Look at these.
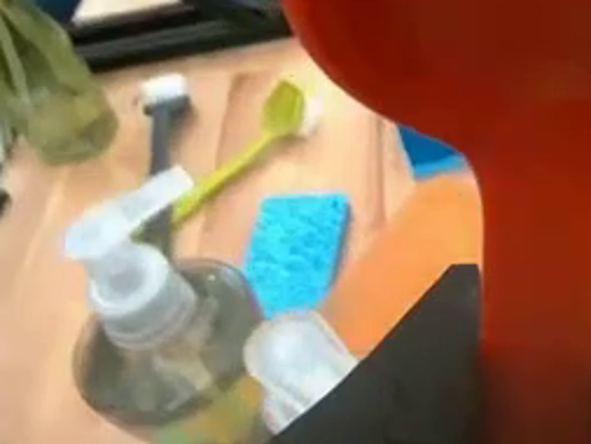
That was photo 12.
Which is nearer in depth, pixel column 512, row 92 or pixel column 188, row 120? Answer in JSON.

{"result": "pixel column 512, row 92"}

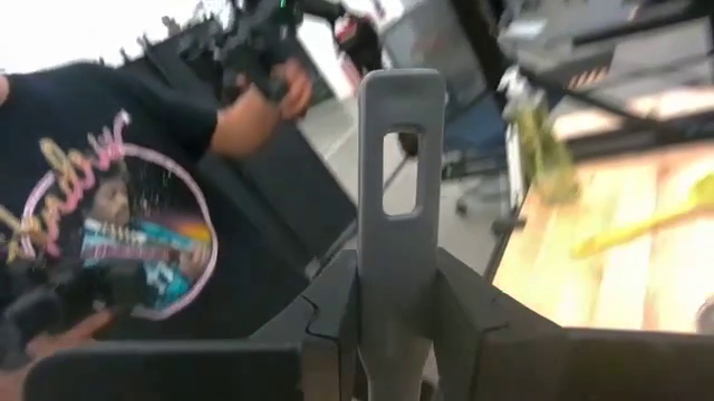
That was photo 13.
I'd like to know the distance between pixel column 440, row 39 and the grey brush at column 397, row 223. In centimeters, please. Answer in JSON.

{"result_cm": 202}

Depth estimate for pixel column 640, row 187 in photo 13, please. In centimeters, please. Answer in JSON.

{"result_cm": 56}

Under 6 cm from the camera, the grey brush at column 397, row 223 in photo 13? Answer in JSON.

{"result": false}

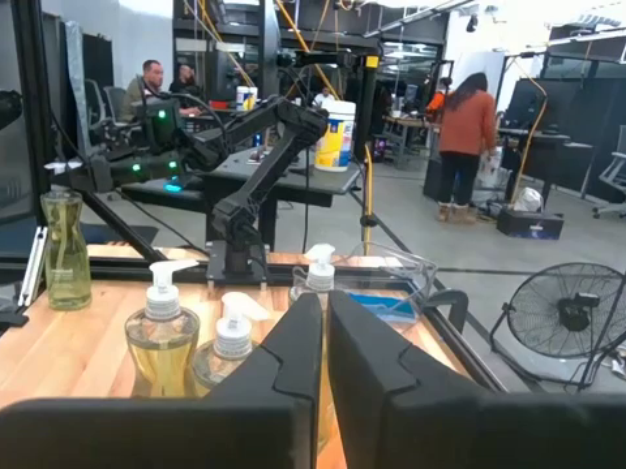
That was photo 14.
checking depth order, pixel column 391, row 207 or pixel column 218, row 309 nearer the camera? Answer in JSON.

{"result": "pixel column 218, row 309"}

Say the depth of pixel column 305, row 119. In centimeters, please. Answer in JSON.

{"result_cm": 84}

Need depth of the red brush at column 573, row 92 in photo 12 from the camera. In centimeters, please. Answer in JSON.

{"result_cm": 7}

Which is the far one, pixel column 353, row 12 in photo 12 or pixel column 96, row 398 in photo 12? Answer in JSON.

{"result": "pixel column 96, row 398 in photo 12"}

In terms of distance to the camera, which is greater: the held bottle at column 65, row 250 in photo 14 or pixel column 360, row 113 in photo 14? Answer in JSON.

{"result": "pixel column 360, row 113 in photo 14"}

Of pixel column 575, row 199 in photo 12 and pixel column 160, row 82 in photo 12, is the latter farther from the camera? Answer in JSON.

{"result": true}

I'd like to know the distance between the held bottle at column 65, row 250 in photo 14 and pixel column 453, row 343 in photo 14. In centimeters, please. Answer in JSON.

{"result_cm": 68}

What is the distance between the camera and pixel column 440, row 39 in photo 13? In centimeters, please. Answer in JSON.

{"result_cm": 186}

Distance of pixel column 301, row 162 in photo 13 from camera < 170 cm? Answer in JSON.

{"result": false}

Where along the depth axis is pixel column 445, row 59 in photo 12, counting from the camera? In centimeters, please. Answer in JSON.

{"result_cm": 7}

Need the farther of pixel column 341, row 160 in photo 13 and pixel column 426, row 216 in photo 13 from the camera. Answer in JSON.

{"result": "pixel column 341, row 160 in photo 13"}

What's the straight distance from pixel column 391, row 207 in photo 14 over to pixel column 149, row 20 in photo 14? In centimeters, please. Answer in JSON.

{"result_cm": 407}

